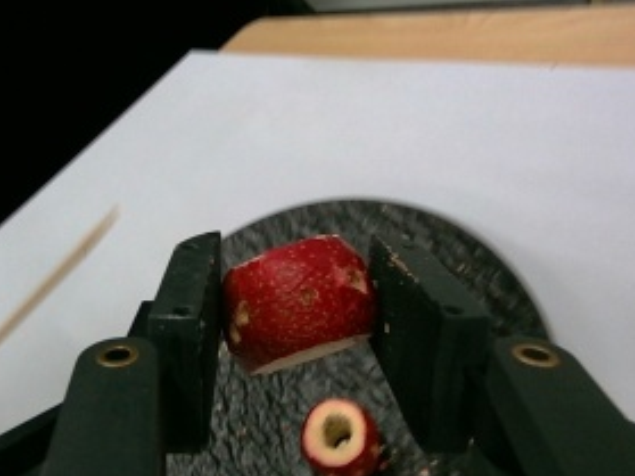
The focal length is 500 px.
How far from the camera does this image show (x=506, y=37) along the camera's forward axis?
0.379 meters

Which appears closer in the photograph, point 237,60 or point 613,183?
point 613,183

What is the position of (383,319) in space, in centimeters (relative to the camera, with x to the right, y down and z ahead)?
(1.2, 1.5, 9.4)

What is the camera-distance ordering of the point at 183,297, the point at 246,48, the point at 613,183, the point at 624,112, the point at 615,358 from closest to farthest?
the point at 183,297
the point at 615,358
the point at 613,183
the point at 624,112
the point at 246,48

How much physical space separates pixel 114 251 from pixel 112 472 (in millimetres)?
356

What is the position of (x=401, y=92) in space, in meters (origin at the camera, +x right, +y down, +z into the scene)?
(0.059, -0.105, 0.363)

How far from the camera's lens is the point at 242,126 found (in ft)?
1.375

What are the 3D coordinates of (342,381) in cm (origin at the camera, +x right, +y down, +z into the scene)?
(1.0, 6.4, 22.4)

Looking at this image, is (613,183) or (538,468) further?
(613,183)

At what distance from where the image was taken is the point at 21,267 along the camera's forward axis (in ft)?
1.336

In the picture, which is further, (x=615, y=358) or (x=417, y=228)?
(x=417, y=228)

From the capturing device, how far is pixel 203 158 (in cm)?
41.2

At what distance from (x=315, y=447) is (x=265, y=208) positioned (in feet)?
0.599

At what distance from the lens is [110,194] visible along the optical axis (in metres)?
0.431

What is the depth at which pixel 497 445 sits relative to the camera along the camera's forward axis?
0.067m

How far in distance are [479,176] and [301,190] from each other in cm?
11.1

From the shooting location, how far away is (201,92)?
0.497m

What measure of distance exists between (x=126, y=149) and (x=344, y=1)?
4.288ft

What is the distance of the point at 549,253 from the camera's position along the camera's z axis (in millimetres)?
241

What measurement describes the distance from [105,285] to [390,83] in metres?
0.259

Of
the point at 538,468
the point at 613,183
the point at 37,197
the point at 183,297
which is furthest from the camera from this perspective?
the point at 37,197

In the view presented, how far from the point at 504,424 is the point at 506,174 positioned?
0.236m

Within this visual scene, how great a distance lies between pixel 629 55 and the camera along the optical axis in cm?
32.4
